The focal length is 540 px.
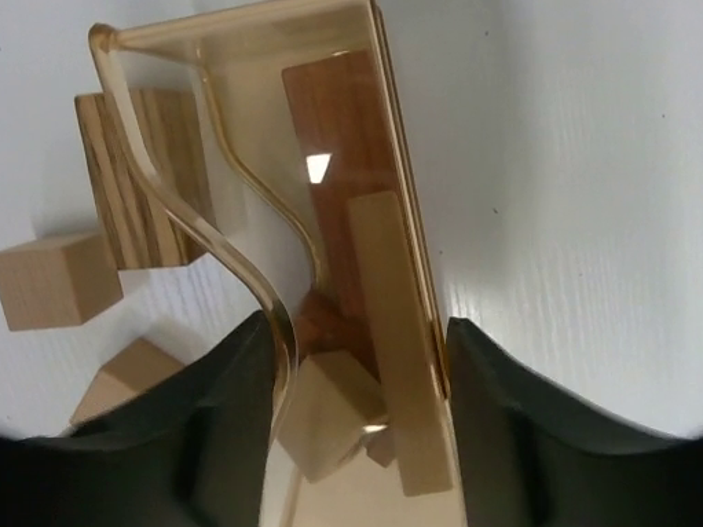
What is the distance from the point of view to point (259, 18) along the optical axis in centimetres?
17.8

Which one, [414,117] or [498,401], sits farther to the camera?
[414,117]

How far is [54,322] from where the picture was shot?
0.198 m

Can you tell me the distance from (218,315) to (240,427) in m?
0.122

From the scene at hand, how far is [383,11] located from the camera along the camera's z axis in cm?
18.4

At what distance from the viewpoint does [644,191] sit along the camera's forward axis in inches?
7.43

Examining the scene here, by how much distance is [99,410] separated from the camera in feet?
0.668

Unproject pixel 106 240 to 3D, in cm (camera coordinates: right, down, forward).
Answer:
(-8.3, -0.8, 18.5)

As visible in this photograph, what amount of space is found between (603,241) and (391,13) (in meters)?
0.111

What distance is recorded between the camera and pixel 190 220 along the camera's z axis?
0.181 m

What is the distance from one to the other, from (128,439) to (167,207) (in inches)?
4.60

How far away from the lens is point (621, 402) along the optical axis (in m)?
0.210

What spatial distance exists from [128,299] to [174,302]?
0.019 m

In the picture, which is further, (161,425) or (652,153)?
(652,153)

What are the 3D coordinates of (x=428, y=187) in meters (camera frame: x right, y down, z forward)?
(0.028, -0.028, 0.197)

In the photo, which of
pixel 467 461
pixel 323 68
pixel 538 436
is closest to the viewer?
pixel 538 436

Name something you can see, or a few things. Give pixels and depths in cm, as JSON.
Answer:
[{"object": "reddish-brown bar", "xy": [339, 147], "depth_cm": 17.7}, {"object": "striped block", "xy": [120, 202], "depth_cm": 18.0}, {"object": "tan cube", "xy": [325, 413], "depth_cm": 17.5}, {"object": "translucent amber tray", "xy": [329, 28], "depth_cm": 18.0}, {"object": "long tan bar", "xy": [398, 333], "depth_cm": 16.0}]

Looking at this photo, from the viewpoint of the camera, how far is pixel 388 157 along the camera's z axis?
0.576 ft
